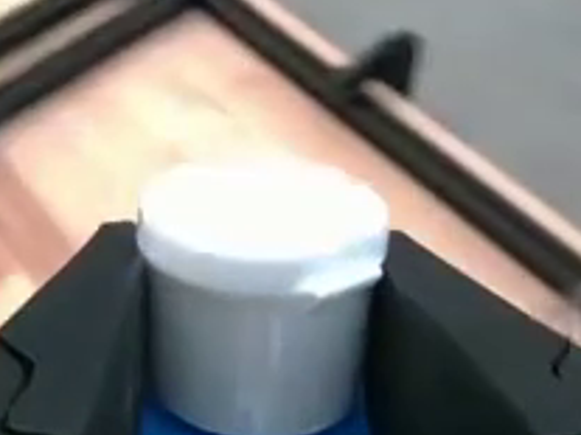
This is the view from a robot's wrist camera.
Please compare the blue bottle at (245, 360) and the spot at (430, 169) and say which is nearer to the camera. the blue bottle at (245, 360)
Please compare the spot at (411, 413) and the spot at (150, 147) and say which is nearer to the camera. the spot at (411, 413)
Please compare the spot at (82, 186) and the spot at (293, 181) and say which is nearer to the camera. the spot at (293, 181)
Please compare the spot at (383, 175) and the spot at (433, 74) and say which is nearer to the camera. the spot at (383, 175)
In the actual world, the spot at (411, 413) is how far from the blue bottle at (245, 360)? 1.6 centimeters
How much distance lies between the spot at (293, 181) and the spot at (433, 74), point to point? 174.3 centimeters
